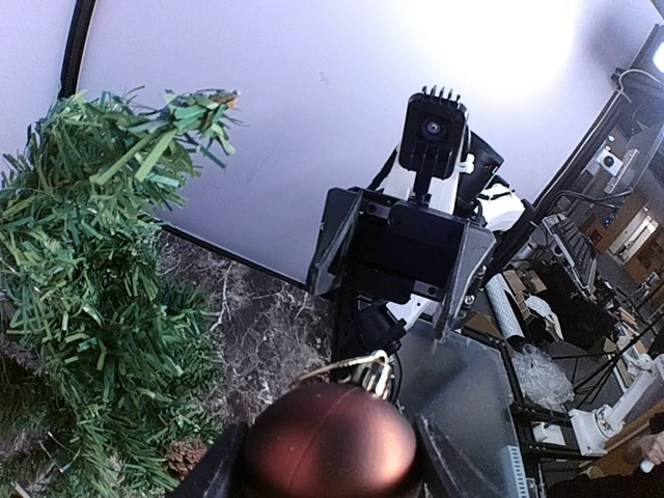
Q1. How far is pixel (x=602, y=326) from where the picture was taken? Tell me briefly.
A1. In camera coordinates, pixel (x=602, y=326) has a depth of 294 cm.

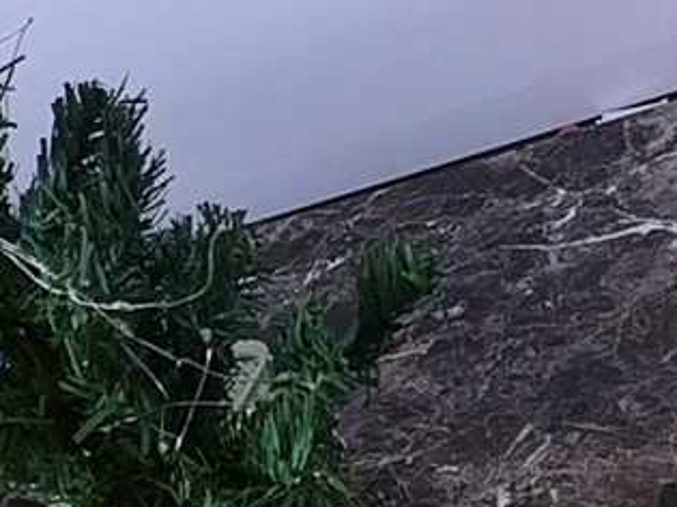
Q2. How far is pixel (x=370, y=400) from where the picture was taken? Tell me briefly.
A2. In camera coordinates, pixel (x=370, y=400) has a depth of 52 cm.

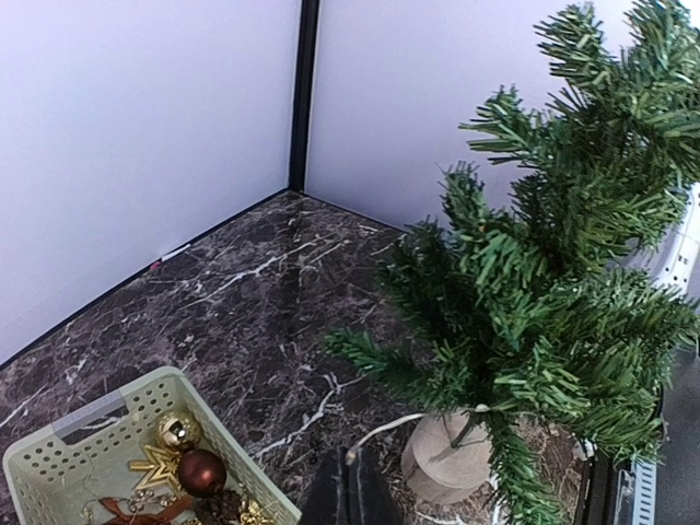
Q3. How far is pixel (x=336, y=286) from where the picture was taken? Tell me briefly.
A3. In camera coordinates, pixel (x=336, y=286) has a depth of 60 cm.

